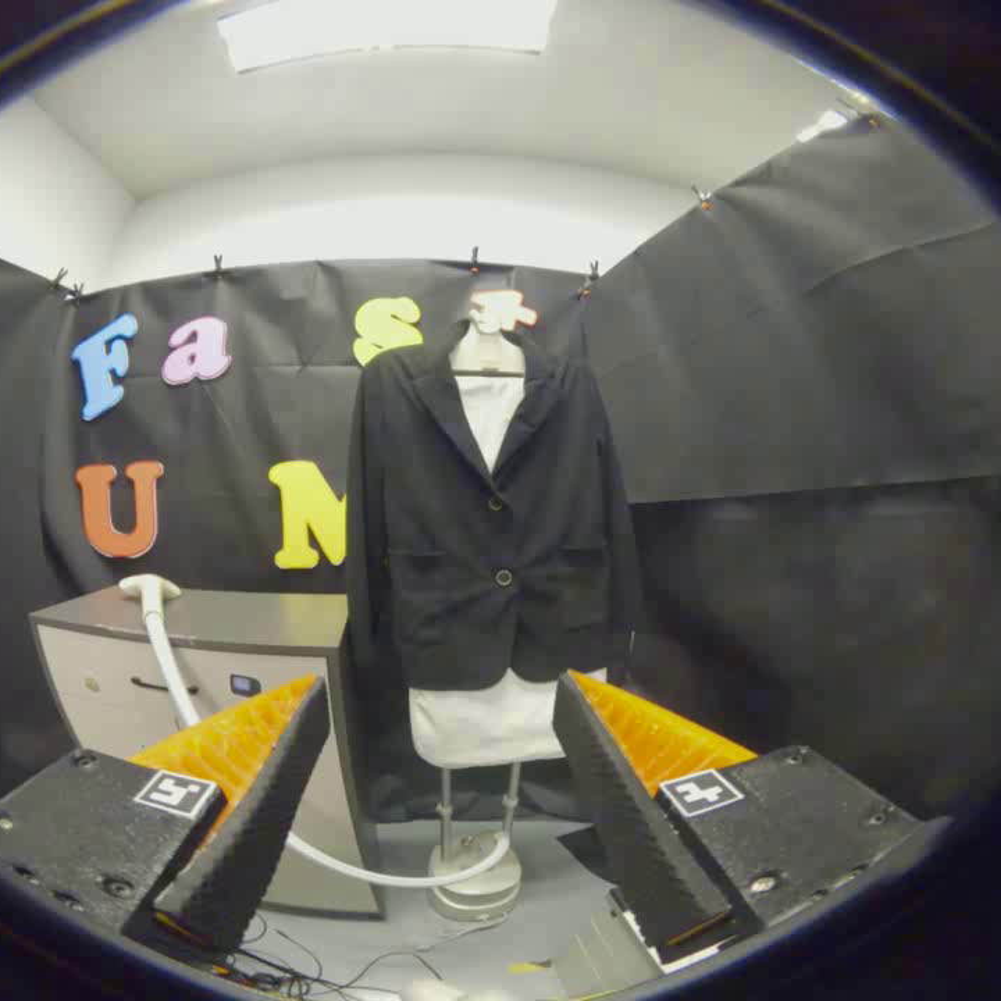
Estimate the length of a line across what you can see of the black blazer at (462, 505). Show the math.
Physical size ≈ 47.1 cm
Edge pixels: (347, 513), (625, 496)
Size in pixels = √((625 - 347)² + (513 - 496)²) = 279 px
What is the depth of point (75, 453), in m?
0.975
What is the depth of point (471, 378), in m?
0.711
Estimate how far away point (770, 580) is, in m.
0.646
